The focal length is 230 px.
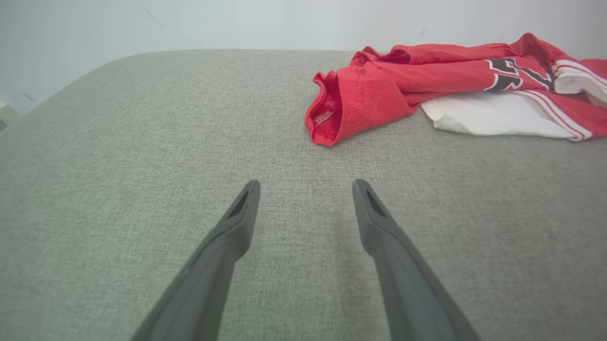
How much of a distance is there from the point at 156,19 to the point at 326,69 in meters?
0.45

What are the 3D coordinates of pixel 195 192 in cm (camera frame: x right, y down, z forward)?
(-7.1, 0.8, 15.0)

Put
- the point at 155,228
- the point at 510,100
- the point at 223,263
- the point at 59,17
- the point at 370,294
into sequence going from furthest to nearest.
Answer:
the point at 59,17, the point at 510,100, the point at 155,228, the point at 370,294, the point at 223,263

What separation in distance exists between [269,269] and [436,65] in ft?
0.73

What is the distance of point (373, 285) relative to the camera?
11.7 centimetres

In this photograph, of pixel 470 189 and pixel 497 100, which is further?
pixel 497 100

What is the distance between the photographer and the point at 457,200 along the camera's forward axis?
14.5 centimetres

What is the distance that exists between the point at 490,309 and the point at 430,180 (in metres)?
0.08

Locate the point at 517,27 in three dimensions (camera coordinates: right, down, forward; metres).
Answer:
(0.464, -0.336, 0.464)

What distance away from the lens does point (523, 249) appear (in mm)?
126

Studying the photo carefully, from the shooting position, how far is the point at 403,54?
0.22m

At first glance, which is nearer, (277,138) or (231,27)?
(277,138)

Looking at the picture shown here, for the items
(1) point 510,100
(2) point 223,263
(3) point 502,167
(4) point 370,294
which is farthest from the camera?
(1) point 510,100

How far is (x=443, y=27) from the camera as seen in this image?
18.73 inches

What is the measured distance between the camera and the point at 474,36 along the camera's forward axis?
484 millimetres

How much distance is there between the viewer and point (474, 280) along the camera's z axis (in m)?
0.12

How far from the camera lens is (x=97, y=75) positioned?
0.934ft

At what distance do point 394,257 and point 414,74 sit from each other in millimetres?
180

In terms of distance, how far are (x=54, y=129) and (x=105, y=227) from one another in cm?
15.2

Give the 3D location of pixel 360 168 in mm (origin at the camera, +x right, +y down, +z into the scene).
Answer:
(40, -9, 161)

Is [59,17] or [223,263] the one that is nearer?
[223,263]

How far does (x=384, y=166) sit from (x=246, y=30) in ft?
1.60

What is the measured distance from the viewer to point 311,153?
17.0 centimetres
